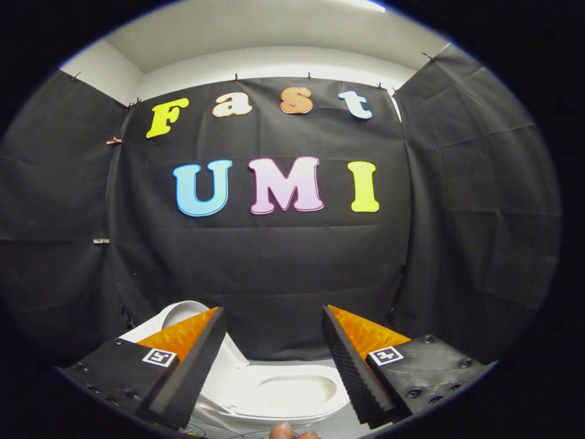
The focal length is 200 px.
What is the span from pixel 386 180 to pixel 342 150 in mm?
302

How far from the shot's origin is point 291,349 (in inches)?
37.66

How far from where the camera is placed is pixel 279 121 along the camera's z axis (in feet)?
3.14

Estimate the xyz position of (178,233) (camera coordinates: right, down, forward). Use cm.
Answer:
(-58.9, 8.0, 89.2)

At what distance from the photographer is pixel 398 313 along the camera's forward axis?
39.33 inches

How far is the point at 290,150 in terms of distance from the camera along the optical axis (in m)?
0.96

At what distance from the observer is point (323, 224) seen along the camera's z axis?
37.40 inches

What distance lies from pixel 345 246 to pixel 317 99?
0.98m

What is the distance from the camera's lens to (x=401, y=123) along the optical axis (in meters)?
0.94

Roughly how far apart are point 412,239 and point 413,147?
600 millimetres

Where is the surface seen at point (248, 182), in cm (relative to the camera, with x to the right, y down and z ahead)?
(-21.6, -21.4, 93.9)

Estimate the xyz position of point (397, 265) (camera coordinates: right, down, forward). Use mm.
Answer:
(605, 294, 974)

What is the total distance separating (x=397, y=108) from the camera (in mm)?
947

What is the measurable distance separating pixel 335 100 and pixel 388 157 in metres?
0.51

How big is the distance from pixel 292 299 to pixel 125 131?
65.82 inches

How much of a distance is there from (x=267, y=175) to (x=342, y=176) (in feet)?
1.23

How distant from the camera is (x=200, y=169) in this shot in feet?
3.02

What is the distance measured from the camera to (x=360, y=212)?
0.96 m
